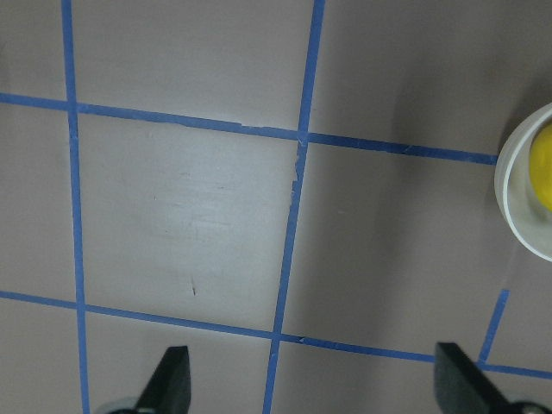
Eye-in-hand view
How far does the spot at x=174, y=341 lie from the point of view of this shot?
Answer: About 0.495 m.
Along the camera's optical axis, how much farther is the spot at x=58, y=156 than the spot at x=474, y=77?
Answer: About 0.059 m.
Which one is deeper in the image, the spot at x=386, y=241 or the spot at x=94, y=324?
Answer: The spot at x=94, y=324.
camera to the spot at x=40, y=242 distance pls
Answer: About 0.467 m.
